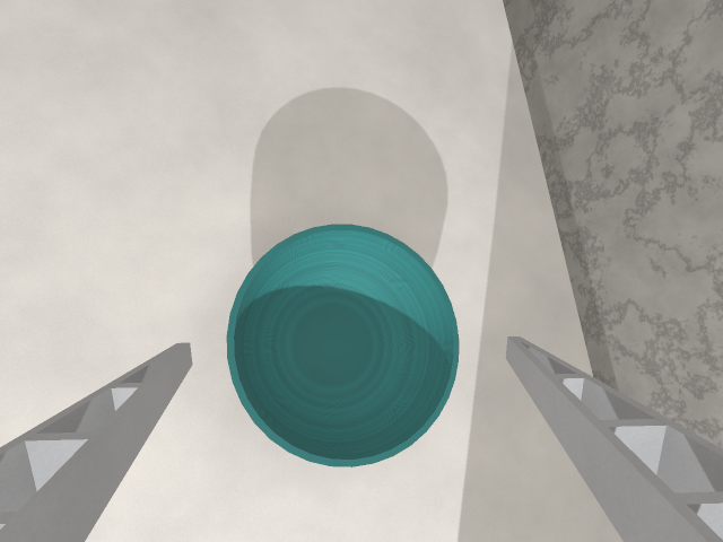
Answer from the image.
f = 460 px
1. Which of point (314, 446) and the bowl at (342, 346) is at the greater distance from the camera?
The bowl at (342, 346), I'd say.
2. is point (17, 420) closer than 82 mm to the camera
No
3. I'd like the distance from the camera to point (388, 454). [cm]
About 20.0 cm.
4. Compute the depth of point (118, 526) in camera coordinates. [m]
Close to 0.199 m.
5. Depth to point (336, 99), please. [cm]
27.9 cm, roughly.
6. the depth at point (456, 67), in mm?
I'd say 313 mm.
